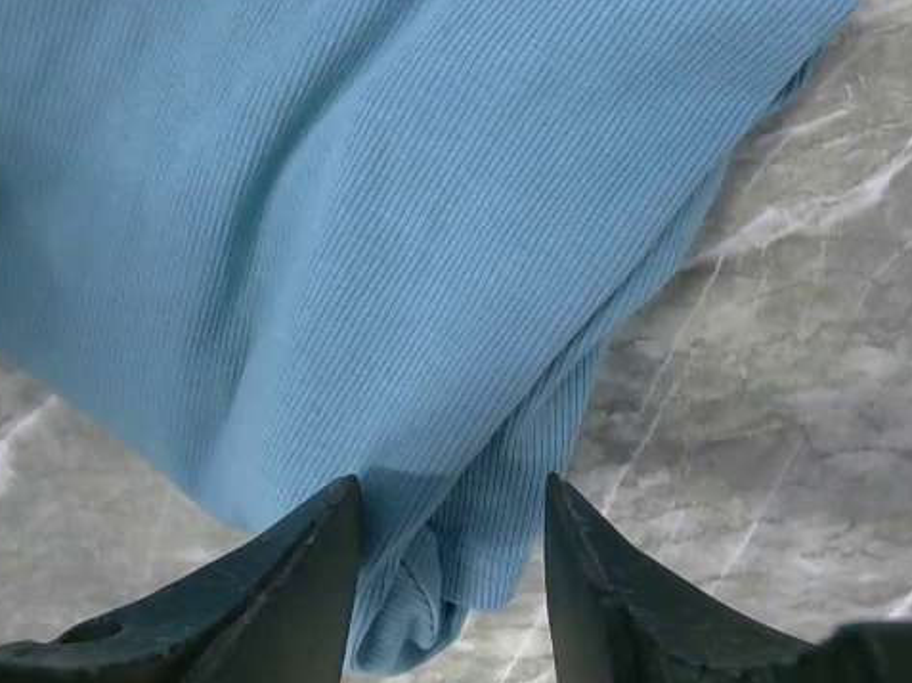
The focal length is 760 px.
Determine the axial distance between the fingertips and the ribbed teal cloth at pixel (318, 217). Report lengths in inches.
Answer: The ribbed teal cloth at pixel (318, 217) lies ahead of the gripper tips, along the gripper axis, by 1.9 inches.
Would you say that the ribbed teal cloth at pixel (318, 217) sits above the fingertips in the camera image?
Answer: Yes.
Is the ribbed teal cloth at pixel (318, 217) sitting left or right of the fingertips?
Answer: Horizontally, the ribbed teal cloth at pixel (318, 217) is offset from the gripper to the left.
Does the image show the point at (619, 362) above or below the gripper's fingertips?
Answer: In the image, the point at (619, 362) is above the gripper's fingertips.
